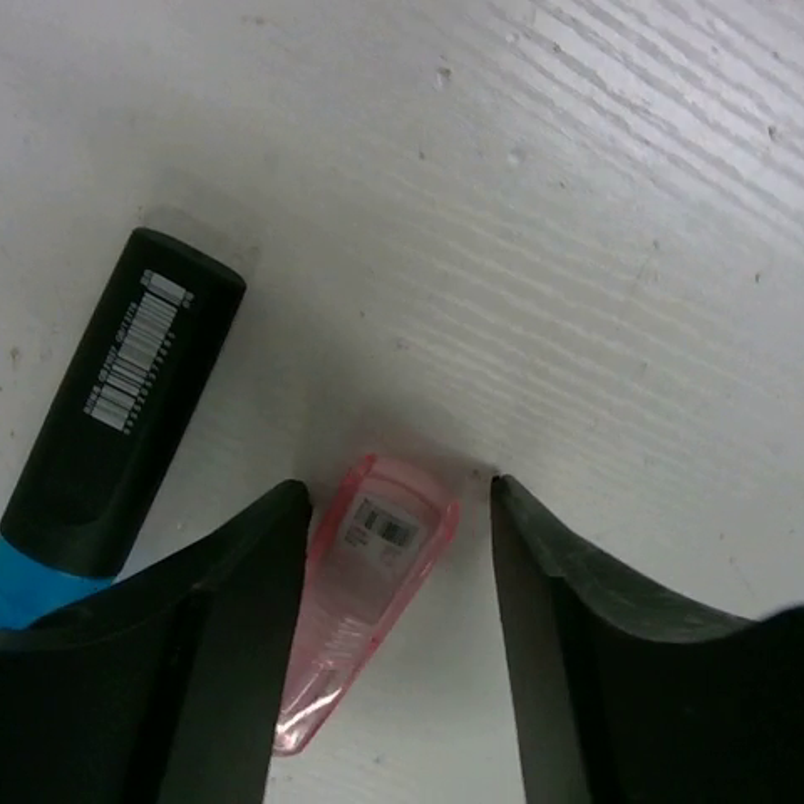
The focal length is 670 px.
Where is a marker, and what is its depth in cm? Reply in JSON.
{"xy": [118, 444], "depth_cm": 13.5}
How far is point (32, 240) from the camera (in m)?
0.134
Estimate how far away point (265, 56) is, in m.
0.123
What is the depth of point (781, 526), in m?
0.155
